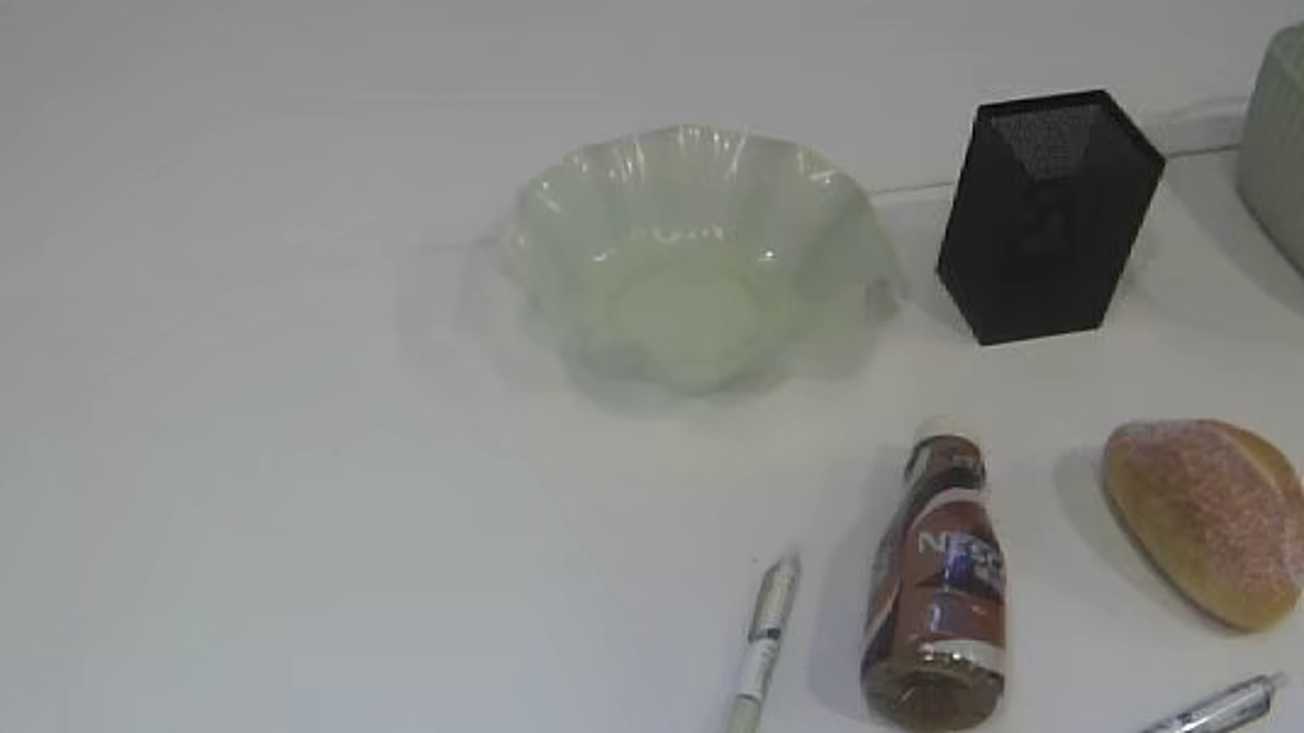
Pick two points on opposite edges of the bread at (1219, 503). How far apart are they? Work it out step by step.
True size: about 7.2 cm
Edges: (1158, 565), (1274, 449)
Size in the image = sqrt((1274 - 1158)^2 + (565 - 449)^2) = 164 px
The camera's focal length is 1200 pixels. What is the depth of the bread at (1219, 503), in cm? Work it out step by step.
Depth = focal length * true size / size in the image = 1200 * 7.2 / 164 = 52.7 cm
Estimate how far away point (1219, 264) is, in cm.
72.0
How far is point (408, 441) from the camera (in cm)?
65.8
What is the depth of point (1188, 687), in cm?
53.9
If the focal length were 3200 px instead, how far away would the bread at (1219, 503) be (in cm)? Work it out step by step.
Depth = focal length * true size / size in the image = 3200 * 7.2 / 164 = 140.5 cm
